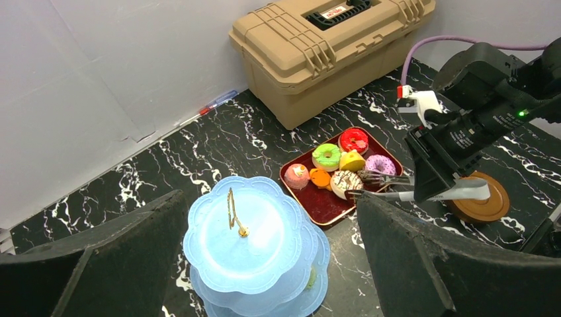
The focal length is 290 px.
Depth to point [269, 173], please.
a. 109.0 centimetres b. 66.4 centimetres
b
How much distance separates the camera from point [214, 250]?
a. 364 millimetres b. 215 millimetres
a
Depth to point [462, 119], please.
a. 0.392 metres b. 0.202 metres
a
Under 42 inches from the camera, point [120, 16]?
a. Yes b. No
a
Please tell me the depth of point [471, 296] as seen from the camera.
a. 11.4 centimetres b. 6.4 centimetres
b
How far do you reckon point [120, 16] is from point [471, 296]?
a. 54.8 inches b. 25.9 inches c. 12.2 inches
b
